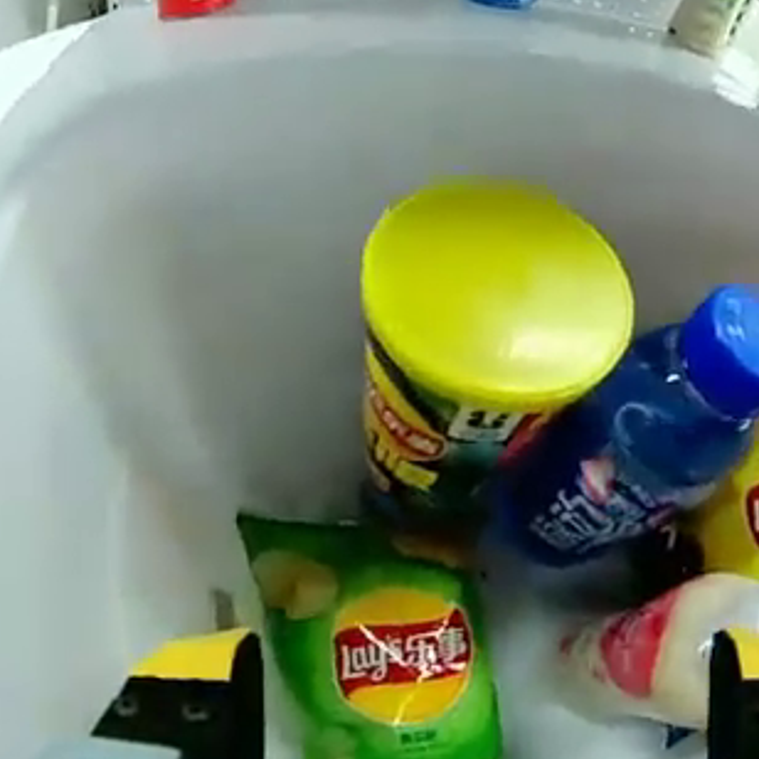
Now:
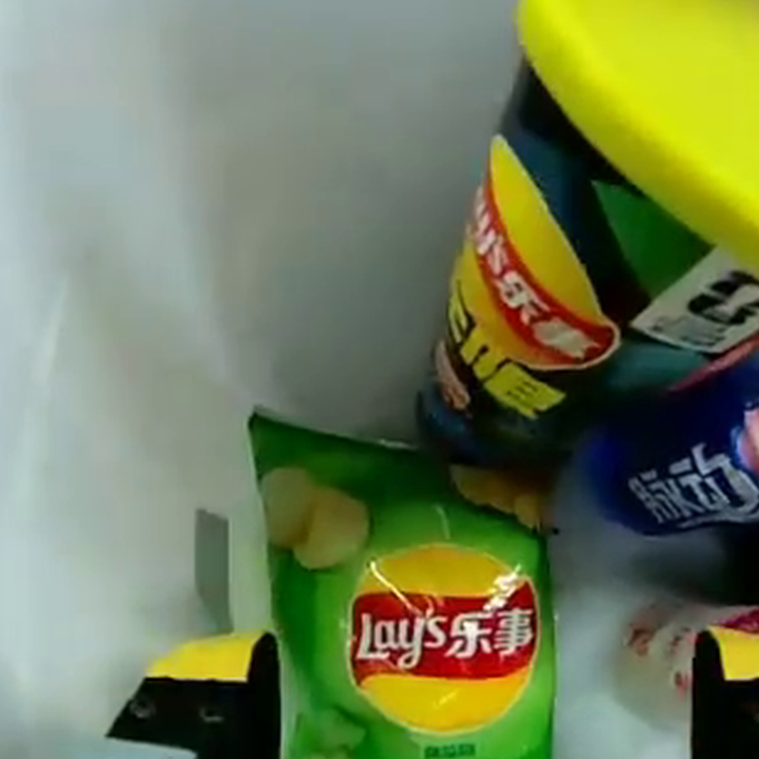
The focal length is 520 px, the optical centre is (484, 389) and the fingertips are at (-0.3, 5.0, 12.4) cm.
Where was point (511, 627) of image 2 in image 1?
[449, 641]
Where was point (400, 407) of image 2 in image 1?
[350, 493]
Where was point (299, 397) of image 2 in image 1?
[274, 493]
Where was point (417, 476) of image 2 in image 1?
[367, 544]
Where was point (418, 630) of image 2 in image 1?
[382, 650]
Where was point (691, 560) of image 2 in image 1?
[606, 580]
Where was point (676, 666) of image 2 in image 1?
[590, 663]
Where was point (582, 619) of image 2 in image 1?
[521, 639]
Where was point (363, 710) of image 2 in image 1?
[354, 720]
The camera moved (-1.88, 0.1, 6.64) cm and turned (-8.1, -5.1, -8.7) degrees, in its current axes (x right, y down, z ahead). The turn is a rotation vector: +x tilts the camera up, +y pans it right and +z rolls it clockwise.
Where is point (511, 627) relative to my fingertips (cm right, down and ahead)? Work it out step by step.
Match in image 1: (449, 641)
Lens distortion: too large to triangulate
Depth by eye ≈ 15.3 cm
Right of the camera ≈ 0.9 cm
Down from the camera ≈ 7.6 cm
Offset = (right, down, depth) − fingertips = (0.9, 7.6, 15.3) − (-0.3, 5.0, 12.4) = (1.2, 2.6, 2.9) cm
Between the fingers? no
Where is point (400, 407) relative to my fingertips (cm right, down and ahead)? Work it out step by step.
Match in image 1: (350, 493)
Lens distortion: small
With the camera's turn undone = (350, 493) rotated by (8.1, 5.1, 8.7) degrees = (392, 400)
Parallax in x = 392 − 400 = -8 px, too small to triangulate
Depth by eye ≈ 23.2 cm
Right of the camera = (x − centre x) × depth ÷ focal length = (400 − 484) × 23.2 ÷ 520 = -3.7 cm
Down from the camera = (y − centre y) × depth ÷ focal length = (407 − 389) × 23.2 ÷ 520 = 0.8 cm
Offset = (right, down, depth) − fingertips = (-3.7, 0.8, 23.2) − (-0.3, 5.0, 12.4) = (-3.4, -4.2, 10.8) cm
Between the fingers? no
